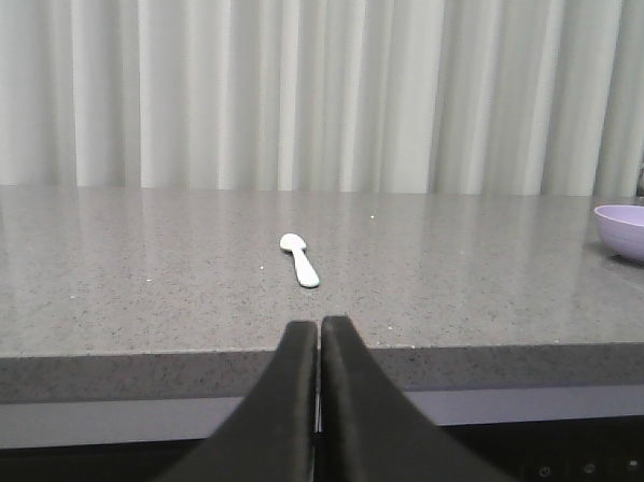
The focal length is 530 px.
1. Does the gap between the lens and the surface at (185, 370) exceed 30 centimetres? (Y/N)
Y
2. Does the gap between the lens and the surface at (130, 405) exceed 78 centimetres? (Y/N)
N
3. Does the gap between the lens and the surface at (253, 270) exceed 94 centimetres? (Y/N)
N
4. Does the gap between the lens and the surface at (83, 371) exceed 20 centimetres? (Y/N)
Y
